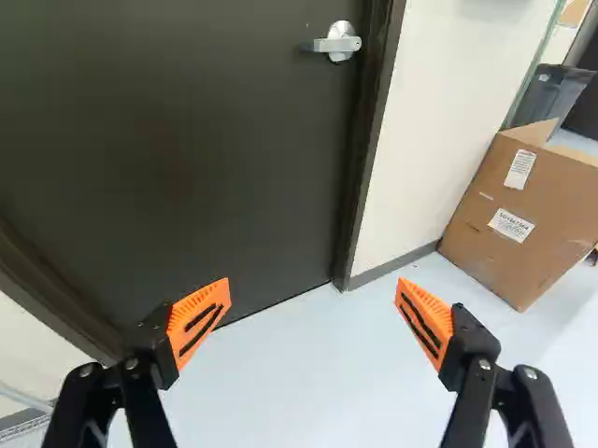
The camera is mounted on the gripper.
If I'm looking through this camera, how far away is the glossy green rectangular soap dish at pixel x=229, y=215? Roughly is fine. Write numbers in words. No glossy green rectangular soap dish in this image.
Distance of the dark door at pixel x=177, y=158 from the lens? Roughly is fine. Write numbers in words. Fifty-seven centimetres.
Looking at this photo, what's the depth of point x=213, y=23? Roughly is fine. Write numbers in words. Forty-four centimetres.
